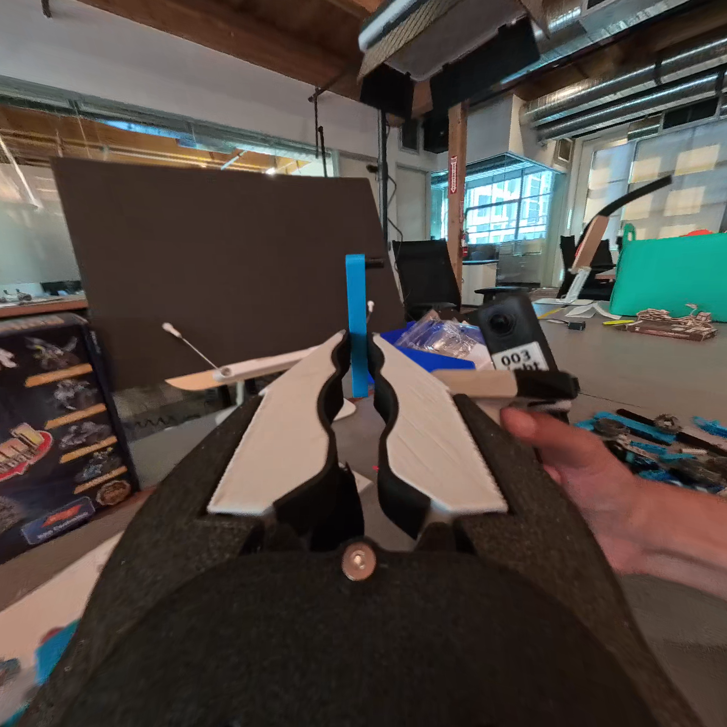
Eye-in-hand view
[request] For my depth test, please say which of pixel column 721, row 435 and pixel column 0, row 0 is the farther object.
[reply] Pixel column 0, row 0
[request] How much is the distance from pixel column 721, row 435 to pixel column 71, row 51?
[reply] 4.40 meters
[request] Estimate depth: pixel column 107, row 112.
[reply] 2.86 meters
[request] Judging by depth only, is pixel column 616, row 54 nearer to the viewer than pixel column 71, row 51? Return a boolean.
[reply] False
